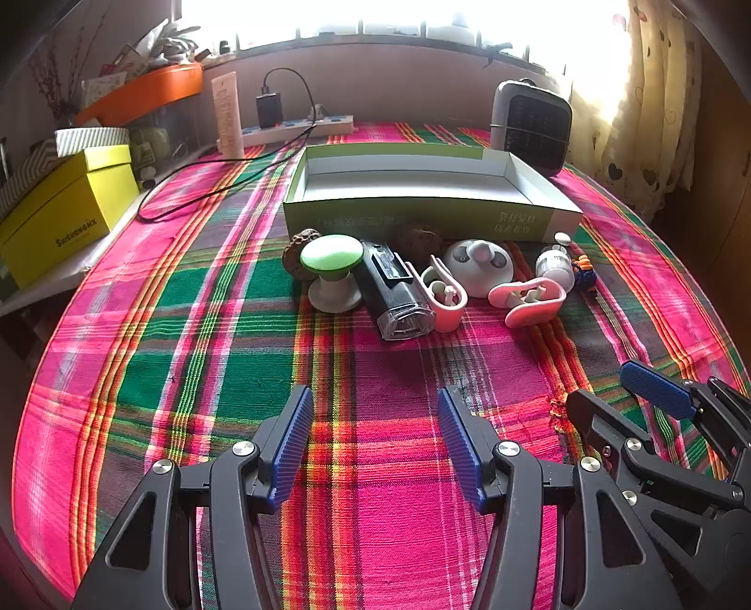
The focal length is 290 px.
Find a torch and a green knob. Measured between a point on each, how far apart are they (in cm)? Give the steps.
Torch: at (399, 291), depth ≈ 14.0 cm
Green knob: at (331, 272), depth ≈ 13.8 cm
Gap across the image ≈ 3.5 cm
Depth gap = 14.0 − 13.8 = 0.2 cm
Straight-line distance = √(gap across the image² + depth gap²) = √(3.5² + 0.2²) = 3.5 cm
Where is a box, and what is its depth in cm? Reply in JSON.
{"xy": [422, 211], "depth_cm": 18.2}
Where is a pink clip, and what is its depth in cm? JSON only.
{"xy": [446, 300], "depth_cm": 14.8}
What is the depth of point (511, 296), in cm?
15.2
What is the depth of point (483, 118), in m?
0.542
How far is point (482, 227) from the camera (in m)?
0.194
